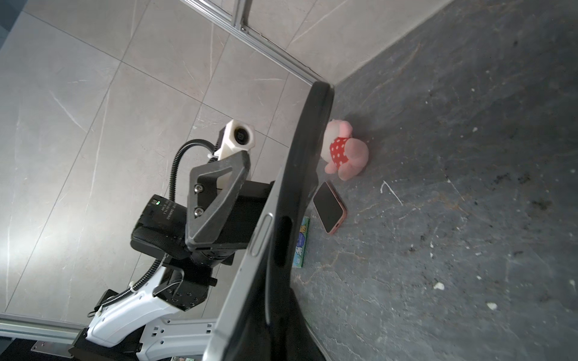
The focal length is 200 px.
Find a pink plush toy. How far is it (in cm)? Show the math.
Location: (344, 151)
Opposite edges: (340, 178), (349, 123)
Size in the image = √((349 - 340)² + (178 - 123)²) = 56 px
Actual size ≈ 12.5 cm
Depth = focal length · actual size / size in the image = 200 · 12.5 / 56 = 44.6 cm
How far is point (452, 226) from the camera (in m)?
0.275
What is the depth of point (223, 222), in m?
0.160
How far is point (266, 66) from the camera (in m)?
0.768
